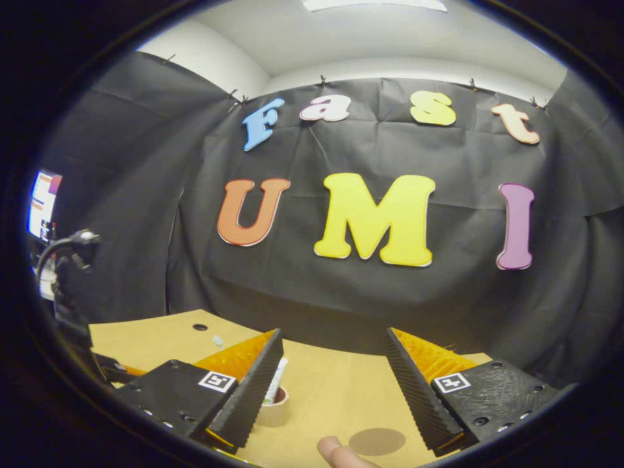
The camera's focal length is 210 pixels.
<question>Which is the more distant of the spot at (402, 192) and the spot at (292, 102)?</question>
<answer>The spot at (292, 102)</answer>
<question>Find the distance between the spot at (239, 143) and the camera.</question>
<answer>971 mm</answer>
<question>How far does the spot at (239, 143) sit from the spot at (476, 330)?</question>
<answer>1385 mm</answer>
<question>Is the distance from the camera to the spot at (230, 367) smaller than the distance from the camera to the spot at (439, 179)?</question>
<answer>Yes</answer>
